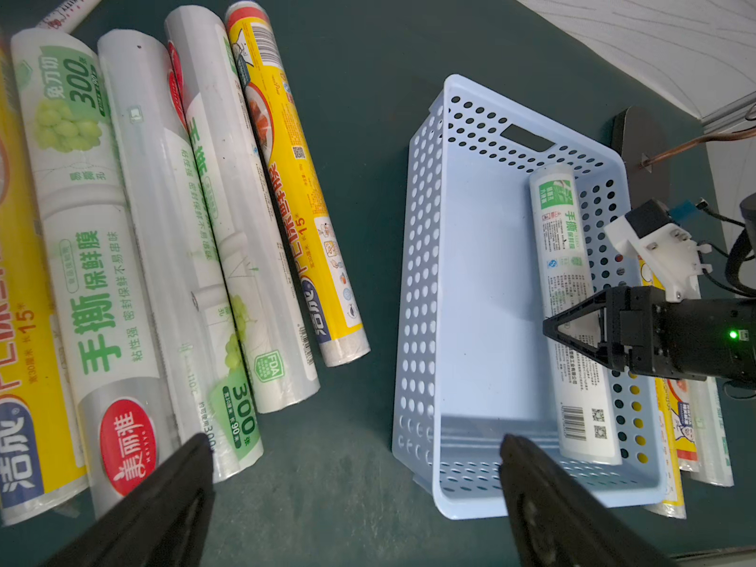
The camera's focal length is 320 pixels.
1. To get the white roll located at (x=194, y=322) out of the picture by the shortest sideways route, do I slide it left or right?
left
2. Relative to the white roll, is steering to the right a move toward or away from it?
away from
